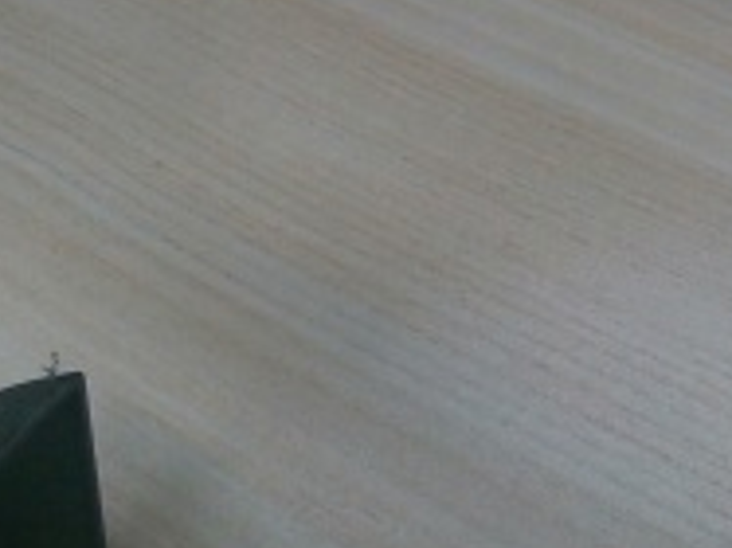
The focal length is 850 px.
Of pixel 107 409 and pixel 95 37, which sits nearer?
pixel 107 409

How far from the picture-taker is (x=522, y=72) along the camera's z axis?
0.437 feet

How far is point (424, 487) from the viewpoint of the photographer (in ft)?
0.323

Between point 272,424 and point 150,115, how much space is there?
0.055m

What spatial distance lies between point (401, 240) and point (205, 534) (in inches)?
1.82

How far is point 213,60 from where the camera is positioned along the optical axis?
137 mm

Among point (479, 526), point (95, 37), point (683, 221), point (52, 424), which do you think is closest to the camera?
point (52, 424)

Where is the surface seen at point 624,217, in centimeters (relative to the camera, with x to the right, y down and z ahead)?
(3.6, -0.8, 11.8)

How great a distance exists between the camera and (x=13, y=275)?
11.8cm

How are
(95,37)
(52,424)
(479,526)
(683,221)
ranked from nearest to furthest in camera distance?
(52,424)
(479,526)
(683,221)
(95,37)

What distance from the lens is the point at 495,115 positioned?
0.129m

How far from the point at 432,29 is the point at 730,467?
0.081 m

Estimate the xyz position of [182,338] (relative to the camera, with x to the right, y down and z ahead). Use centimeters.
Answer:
(-2.3, 0.8, 11.1)

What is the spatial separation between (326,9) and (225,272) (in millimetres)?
51

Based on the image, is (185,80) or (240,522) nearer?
(240,522)

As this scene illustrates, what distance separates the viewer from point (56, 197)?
124 mm

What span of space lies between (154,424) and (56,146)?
0.048 meters

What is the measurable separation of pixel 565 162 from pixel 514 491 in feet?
0.165

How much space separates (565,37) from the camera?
0.449 ft

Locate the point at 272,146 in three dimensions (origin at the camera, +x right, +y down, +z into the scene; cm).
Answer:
(-1.3, -1.8, 12.8)

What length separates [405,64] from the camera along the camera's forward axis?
13.5 centimetres

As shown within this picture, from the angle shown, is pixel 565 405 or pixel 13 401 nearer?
pixel 13 401

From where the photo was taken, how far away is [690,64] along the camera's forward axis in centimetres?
13.2
